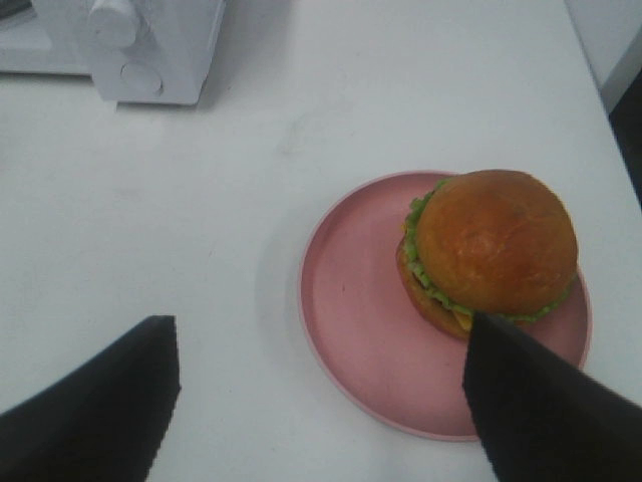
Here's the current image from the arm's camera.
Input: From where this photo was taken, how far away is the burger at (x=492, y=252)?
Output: approximately 30.5 centimeters
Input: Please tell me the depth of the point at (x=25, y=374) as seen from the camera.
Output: approximately 35.5 centimeters
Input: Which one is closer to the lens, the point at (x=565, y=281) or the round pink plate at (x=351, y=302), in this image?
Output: the point at (x=565, y=281)
